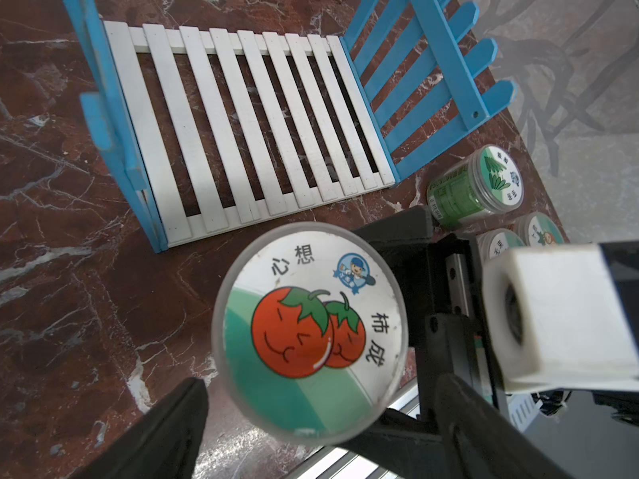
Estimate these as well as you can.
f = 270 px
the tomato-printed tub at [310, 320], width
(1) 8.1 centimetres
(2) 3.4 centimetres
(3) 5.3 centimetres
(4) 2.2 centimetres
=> 1
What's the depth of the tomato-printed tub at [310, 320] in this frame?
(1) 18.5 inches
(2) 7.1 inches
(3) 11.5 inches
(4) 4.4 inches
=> 4
